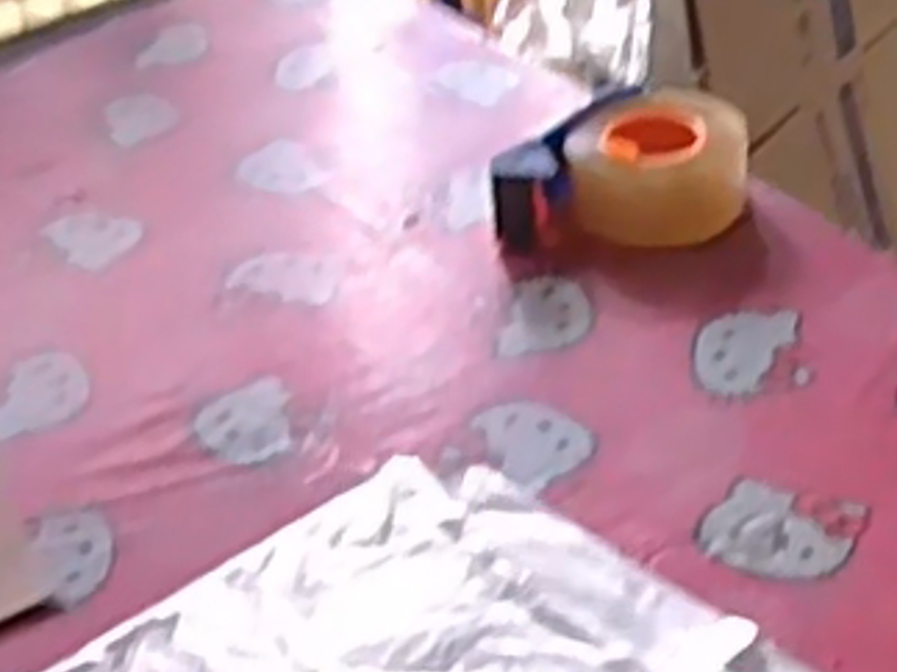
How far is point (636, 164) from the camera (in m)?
1.00
